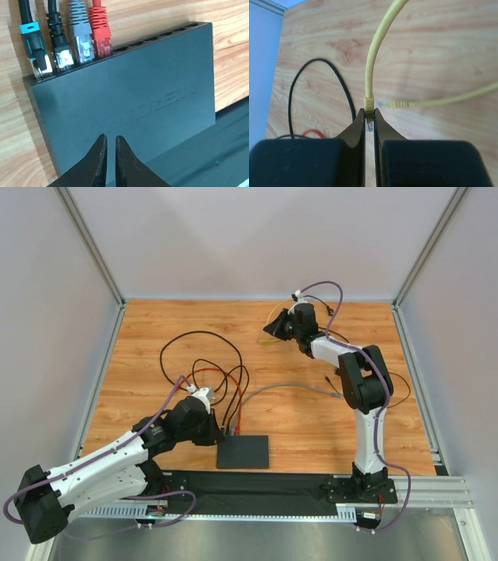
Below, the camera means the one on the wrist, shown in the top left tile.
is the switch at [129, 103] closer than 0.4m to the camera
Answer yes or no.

yes

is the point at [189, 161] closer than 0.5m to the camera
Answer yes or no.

yes

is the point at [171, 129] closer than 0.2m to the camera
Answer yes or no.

no

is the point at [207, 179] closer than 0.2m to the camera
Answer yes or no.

no

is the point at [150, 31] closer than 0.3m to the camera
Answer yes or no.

yes

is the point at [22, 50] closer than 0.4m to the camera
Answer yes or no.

yes

